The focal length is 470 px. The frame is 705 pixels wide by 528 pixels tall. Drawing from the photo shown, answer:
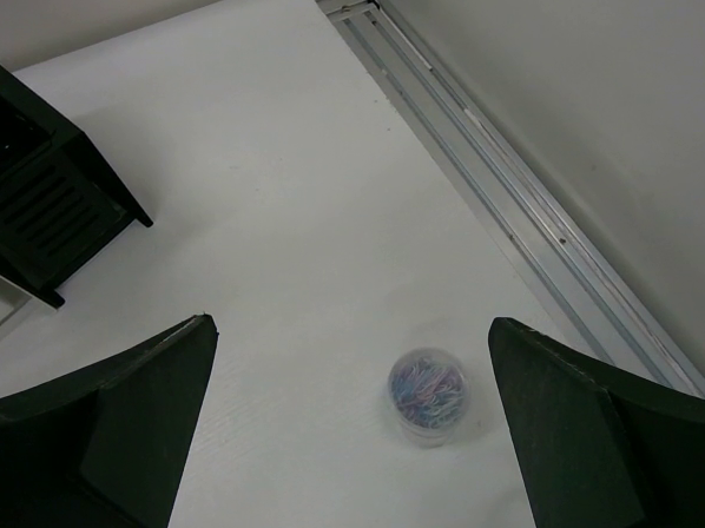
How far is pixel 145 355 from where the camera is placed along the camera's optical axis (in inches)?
4.21

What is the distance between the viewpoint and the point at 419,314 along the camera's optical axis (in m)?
0.390

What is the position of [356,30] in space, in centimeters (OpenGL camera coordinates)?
(0.5, 28.4, -56.0)

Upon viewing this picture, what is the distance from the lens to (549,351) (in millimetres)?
107

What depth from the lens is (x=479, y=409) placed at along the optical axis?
35.7 cm

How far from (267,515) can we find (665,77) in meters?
0.439

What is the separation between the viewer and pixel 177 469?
0.395 ft

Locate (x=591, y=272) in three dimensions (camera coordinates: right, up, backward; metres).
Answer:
(0.222, -0.008, -0.431)

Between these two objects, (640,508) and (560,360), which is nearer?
(640,508)

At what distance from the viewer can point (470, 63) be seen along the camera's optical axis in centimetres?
54.1

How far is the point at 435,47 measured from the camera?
1.891 ft

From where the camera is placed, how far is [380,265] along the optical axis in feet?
1.343

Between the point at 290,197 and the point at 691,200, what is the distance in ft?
1.121

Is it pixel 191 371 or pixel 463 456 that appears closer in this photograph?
pixel 191 371

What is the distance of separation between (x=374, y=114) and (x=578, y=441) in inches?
17.13

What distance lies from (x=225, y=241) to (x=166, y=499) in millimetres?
324

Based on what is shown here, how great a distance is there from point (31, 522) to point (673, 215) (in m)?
0.468

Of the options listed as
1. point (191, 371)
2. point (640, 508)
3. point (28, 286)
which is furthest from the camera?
point (28, 286)

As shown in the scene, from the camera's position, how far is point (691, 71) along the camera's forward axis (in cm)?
33.1

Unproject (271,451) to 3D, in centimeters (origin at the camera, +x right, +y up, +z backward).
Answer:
(-6.0, -14.0, -34.5)

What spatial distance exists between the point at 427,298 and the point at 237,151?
0.780 ft

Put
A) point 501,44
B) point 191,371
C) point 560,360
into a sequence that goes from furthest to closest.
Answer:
point 501,44 → point 191,371 → point 560,360

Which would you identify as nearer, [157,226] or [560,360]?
[560,360]
